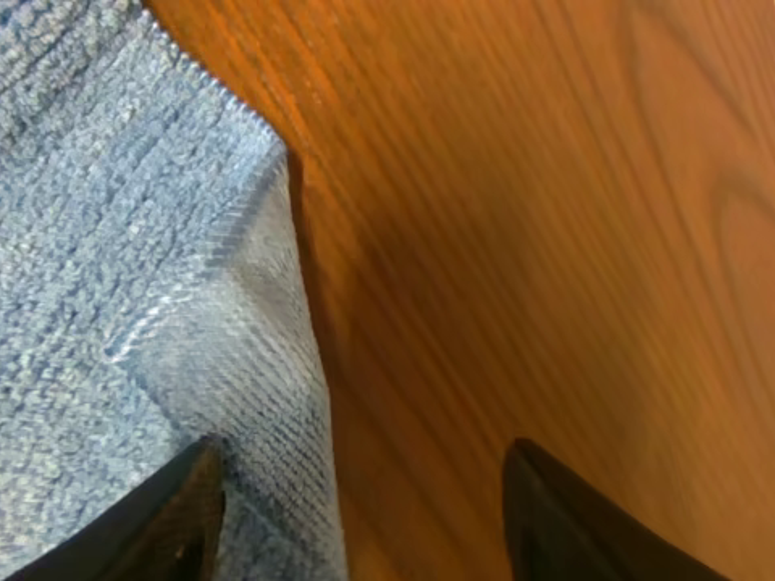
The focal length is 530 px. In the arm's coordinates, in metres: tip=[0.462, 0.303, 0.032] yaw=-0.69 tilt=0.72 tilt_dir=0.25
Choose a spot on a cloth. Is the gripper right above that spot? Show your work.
Cloth: pixel (78, 333)
Going straight down, the gripper lands at: (298, 454)
Error right in the picture ≈ -0.046 m
Error up in the picture ≈ 0.026 m
Picture right, in the arm's axes = (cos(yaw), sin(yaw)) = (cos(-0.69), sin(-0.69)) = (0.771, -0.637)
Picture up, in the arm's axes = (-sin(yaw), cos(yaw)) = (0.637, 0.771)
Move = error right × picture right + error up × picture up = -0.046 × (0.771, -0.637) + 0.026 × (0.637, 0.771) = (-0.019, 0.049) m
Target = tip + move = (0.462, 0.303) + (-0.019, 0.049) = (0.443, 0.352) m
Distance to move = √((-0.019)² + 0.049²) = 0.053 m
Lined up (within 0.02 m)? 0.053 ≥ 0.02, so no
